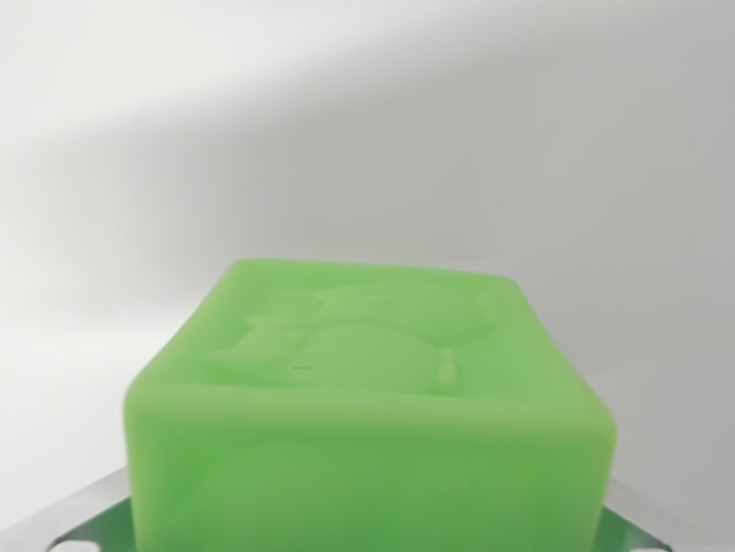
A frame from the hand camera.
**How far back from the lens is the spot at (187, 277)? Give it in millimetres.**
It's roughly 139 millimetres from the lens.

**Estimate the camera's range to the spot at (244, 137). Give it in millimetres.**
The spot at (244, 137) sits about 129 millimetres away.

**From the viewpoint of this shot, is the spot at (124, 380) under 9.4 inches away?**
Yes

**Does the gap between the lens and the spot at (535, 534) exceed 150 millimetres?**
No

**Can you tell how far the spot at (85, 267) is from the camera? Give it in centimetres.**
It's roughly 13.8 centimetres from the lens.

